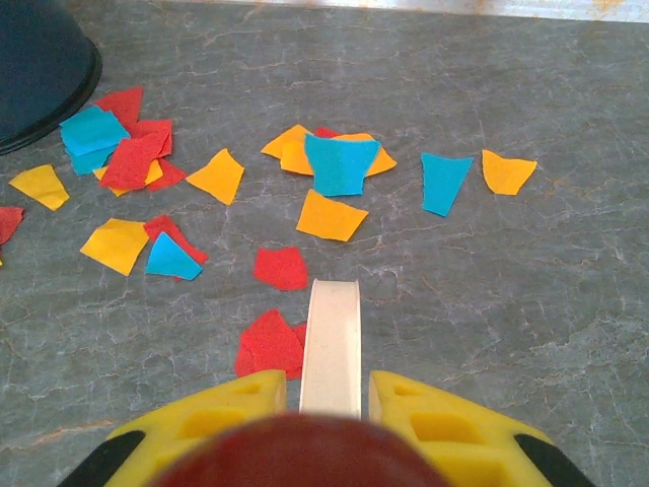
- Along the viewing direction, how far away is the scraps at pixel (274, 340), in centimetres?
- Approximately 29.3 centimetres
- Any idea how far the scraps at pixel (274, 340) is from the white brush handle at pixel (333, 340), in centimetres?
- Approximately 14.4 centimetres
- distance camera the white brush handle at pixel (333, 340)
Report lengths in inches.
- Approximately 6.3 inches
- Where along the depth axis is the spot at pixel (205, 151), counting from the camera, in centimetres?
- Approximately 39.1 centimetres
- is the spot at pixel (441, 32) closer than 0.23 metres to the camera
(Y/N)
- N
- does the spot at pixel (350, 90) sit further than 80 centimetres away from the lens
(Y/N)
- N
